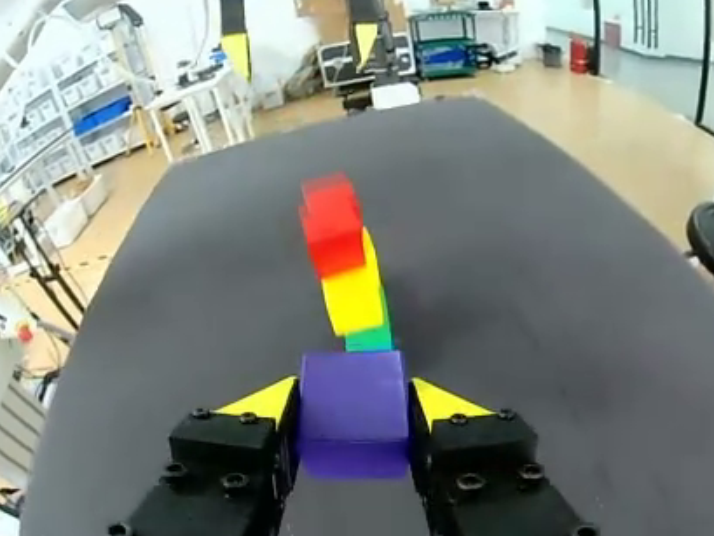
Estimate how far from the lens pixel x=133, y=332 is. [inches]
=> 13.1
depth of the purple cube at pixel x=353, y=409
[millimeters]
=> 93
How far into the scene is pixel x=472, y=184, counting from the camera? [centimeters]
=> 43.2
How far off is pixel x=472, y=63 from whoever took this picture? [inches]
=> 141.9
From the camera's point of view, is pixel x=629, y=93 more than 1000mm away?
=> yep
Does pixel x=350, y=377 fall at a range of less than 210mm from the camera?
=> yep
